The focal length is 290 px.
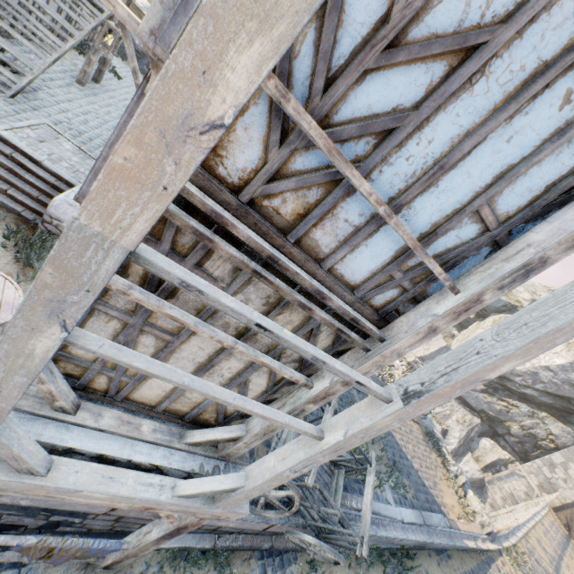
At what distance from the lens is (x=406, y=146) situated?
2.12 meters

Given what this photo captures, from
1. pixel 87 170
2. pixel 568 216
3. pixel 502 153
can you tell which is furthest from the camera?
pixel 87 170

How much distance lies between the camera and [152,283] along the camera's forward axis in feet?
8.44

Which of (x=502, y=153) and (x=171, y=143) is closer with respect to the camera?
(x=171, y=143)

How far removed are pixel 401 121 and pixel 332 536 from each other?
6361 mm

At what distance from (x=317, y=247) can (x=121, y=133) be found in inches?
168

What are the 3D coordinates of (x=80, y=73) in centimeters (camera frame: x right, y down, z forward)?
(-739, -765, 1026)

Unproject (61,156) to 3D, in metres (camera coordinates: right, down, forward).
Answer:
(-4.86, -2.81, 6.19)

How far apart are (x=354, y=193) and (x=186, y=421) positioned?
3.74 m

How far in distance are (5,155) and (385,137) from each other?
701 centimetres

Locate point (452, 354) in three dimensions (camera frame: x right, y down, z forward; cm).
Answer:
(144, 59, 250)

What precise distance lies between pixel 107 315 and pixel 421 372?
9.87 feet

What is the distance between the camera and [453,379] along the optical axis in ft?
7.84

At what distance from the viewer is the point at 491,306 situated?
33.1 meters

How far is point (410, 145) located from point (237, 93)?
1607 mm

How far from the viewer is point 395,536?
23.9ft

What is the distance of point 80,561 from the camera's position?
15.3 ft

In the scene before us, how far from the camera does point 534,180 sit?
2414 mm

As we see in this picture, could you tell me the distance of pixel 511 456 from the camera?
86.9 feet

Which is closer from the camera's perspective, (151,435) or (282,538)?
(151,435)

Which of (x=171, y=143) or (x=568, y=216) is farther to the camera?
(x=568, y=216)

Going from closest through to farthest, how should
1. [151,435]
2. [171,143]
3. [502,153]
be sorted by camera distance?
[171,143], [502,153], [151,435]

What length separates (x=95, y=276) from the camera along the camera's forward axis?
138cm
